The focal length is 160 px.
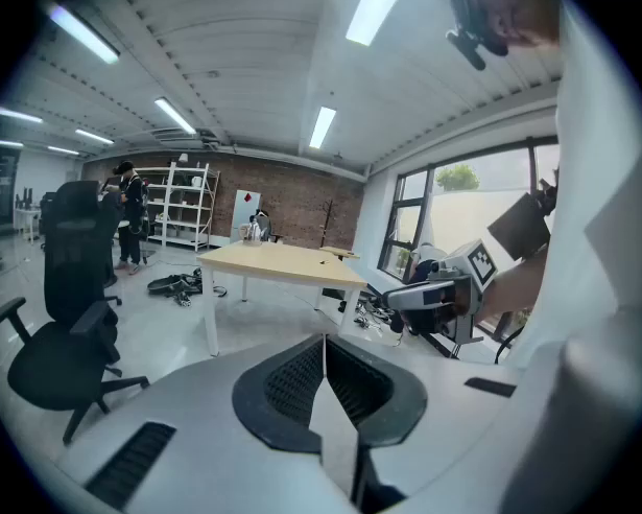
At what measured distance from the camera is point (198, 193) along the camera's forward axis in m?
3.11

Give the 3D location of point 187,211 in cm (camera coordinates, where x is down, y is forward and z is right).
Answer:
(-115.0, 315.9, -331.6)

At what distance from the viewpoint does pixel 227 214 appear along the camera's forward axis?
3.46 meters

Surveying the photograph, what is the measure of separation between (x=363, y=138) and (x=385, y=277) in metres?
2.56

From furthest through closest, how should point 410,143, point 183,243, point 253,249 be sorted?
1. point 183,243
2. point 410,143
3. point 253,249

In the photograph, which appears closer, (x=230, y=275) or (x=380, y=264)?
(x=230, y=275)

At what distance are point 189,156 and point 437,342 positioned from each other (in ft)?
19.64

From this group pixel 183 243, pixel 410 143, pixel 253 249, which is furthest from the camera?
pixel 183 243

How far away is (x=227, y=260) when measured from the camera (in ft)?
2.53

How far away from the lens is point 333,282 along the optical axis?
861 mm

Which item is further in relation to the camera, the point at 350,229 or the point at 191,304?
the point at 350,229

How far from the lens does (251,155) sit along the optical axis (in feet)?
10.14

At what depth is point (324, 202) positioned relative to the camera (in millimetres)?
3838

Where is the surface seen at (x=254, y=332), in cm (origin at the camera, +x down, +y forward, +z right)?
(64.7, 120.8, -57.2)

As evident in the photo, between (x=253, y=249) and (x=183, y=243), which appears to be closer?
(x=253, y=249)

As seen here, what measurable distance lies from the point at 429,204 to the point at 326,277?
2338 mm

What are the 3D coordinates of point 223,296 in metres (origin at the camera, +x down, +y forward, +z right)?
(0.454, 1.639, -1.134)

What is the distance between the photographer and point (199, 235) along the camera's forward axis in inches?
130.70

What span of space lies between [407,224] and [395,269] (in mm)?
881

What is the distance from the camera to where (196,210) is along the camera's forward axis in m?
3.20

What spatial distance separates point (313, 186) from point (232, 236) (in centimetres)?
224.1

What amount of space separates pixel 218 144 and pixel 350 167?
324.2cm

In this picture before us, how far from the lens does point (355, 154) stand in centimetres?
307.9
